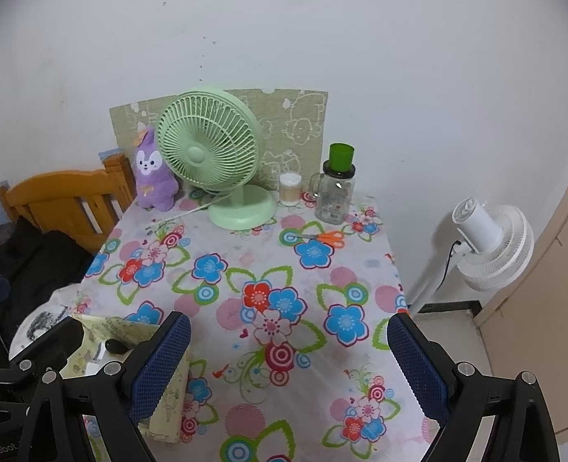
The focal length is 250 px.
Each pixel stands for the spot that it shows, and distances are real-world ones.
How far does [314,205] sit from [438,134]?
0.406m

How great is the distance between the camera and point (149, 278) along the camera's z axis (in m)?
0.473

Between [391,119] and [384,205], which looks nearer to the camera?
[391,119]

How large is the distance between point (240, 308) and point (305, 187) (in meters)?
0.402

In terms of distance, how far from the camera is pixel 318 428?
0.277 meters

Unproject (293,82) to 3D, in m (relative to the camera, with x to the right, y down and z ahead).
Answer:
(0.021, -0.345, 0.519)

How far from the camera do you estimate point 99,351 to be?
0.328 m

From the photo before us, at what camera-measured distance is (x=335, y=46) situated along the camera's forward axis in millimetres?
451

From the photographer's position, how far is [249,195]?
0.649 meters

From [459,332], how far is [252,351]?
129.6 centimetres

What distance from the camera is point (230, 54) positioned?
47.2cm

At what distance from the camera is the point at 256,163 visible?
44.8 centimetres

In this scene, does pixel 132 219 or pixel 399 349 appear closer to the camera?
pixel 399 349

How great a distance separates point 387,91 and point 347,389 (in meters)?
0.627

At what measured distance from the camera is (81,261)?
80.6cm

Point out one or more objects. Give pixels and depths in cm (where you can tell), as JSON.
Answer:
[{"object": "orange scissors", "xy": [323, 236], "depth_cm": 57.2}, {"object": "glass jar", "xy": [334, 196]}, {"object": "green fan", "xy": [224, 167], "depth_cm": 43.3}]

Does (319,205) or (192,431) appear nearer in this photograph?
(192,431)

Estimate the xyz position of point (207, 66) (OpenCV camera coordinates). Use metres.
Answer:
(-0.181, -0.389, 0.490)
